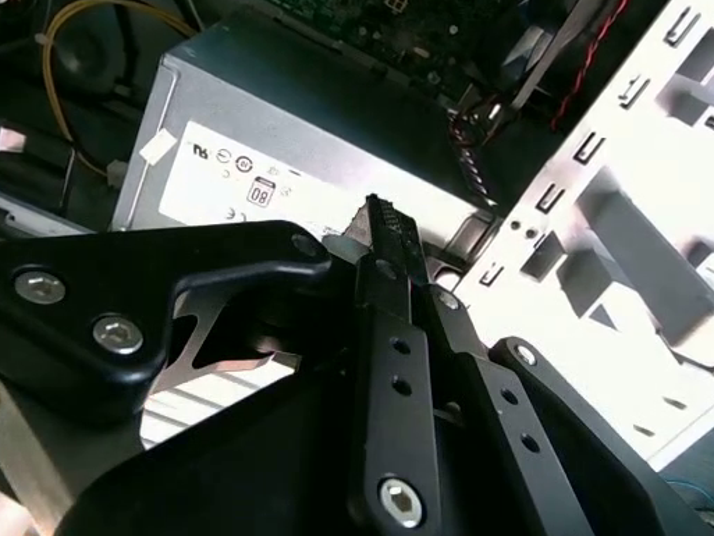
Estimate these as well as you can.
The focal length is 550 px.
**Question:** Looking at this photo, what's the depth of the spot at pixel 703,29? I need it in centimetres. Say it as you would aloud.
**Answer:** seventeen centimetres

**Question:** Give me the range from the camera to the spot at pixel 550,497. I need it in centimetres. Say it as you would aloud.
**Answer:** seven centimetres

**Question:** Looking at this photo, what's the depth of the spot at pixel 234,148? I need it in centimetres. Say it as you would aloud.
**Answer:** twenty-one centimetres

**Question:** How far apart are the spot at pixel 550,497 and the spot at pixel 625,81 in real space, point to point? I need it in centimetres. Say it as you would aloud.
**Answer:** fifteen centimetres

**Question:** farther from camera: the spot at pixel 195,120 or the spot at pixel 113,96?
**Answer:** the spot at pixel 113,96

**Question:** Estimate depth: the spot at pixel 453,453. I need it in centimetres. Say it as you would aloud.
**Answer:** nine centimetres

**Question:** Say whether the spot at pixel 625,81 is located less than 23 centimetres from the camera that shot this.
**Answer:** yes

